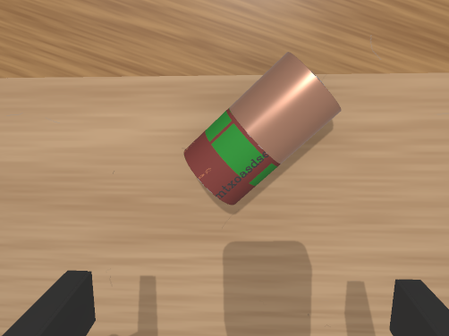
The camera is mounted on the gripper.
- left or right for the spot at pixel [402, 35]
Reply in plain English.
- The spot at pixel [402, 35] is positioned to the gripper's right.
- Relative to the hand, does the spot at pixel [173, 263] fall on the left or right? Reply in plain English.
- Relative to my fingers, the spot at pixel [173, 263] is on my left.
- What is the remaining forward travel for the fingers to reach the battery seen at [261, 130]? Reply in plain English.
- The approach-axis offset between the TCP and the battery seen at [261, 130] is 4.1 centimetres.
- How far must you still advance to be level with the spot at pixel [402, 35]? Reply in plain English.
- Counting only the direction the gripper points, the spot at pixel [402, 35] is ahead of the jaw tips by 7.2 centimetres.
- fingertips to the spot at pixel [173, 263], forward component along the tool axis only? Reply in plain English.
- The forward distance from the fingertips along the approach axis to the spot at pixel [173, 263] is 7.5 centimetres.
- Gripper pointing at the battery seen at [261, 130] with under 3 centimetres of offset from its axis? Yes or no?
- No
